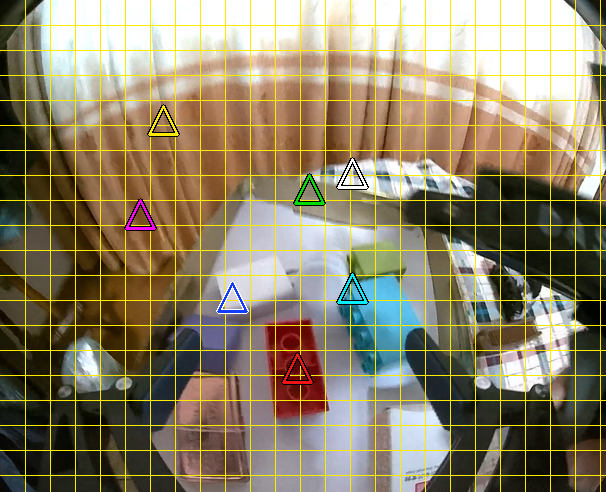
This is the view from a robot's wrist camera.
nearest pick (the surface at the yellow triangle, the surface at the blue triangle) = The surface at the blue triangle
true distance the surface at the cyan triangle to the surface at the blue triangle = 8.4 cm
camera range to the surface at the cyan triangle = 16.8 cm
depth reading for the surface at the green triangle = 24.5 cm
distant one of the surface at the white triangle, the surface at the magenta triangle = The surface at the magenta triangle
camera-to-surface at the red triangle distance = 13.7 cm
